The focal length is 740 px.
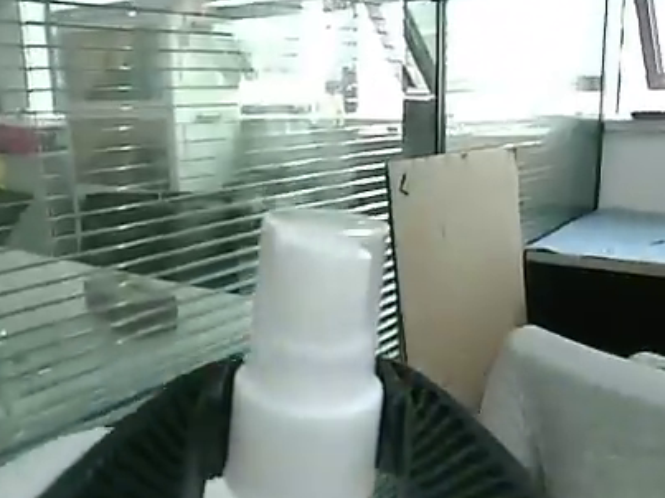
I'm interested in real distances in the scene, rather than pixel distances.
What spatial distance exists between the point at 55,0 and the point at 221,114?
248mm

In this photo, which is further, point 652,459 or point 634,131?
point 634,131

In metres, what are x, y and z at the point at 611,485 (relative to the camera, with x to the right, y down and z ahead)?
(0.201, 0.170, 0.535)

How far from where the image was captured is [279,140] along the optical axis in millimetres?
1026

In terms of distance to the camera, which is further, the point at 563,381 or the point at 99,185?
the point at 99,185

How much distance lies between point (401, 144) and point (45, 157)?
65.9 cm

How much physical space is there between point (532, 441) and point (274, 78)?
623 millimetres

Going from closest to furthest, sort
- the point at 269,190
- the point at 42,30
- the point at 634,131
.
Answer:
1. the point at 42,30
2. the point at 269,190
3. the point at 634,131

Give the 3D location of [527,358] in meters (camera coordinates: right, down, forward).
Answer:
(0.148, 0.083, 0.564)

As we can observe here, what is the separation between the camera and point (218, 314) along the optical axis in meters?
0.966

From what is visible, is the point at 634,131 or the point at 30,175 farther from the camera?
the point at 634,131

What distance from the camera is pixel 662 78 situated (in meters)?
2.124

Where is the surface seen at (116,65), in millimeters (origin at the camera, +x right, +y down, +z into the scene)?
(-234, -199, 812)

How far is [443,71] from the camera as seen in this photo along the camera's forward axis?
4.415 ft

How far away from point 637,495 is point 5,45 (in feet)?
2.190

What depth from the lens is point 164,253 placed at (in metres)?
0.887

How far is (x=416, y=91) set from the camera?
1291 mm

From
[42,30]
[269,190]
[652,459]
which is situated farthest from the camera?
[269,190]

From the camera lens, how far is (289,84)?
1.034 meters

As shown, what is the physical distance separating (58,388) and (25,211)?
0.632ft

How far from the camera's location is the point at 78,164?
0.787 m

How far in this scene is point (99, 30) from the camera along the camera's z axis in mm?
793
